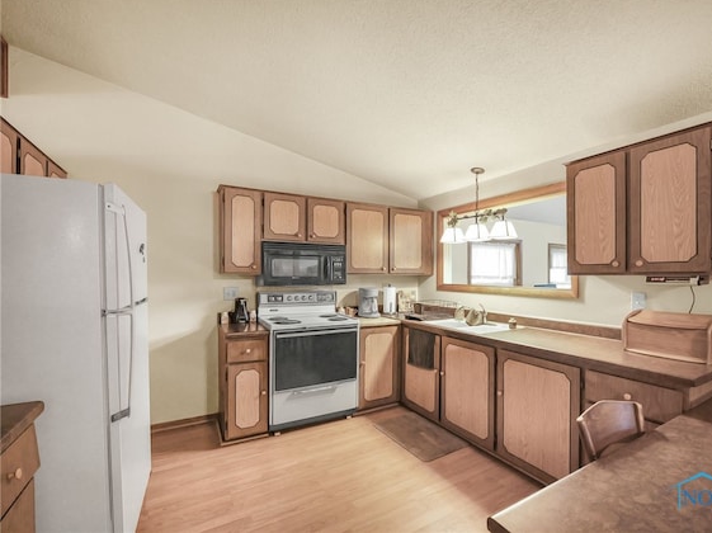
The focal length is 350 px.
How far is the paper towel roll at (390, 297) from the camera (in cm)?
390.6
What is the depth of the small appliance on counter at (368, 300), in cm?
375.0
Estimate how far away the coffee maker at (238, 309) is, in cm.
311.9
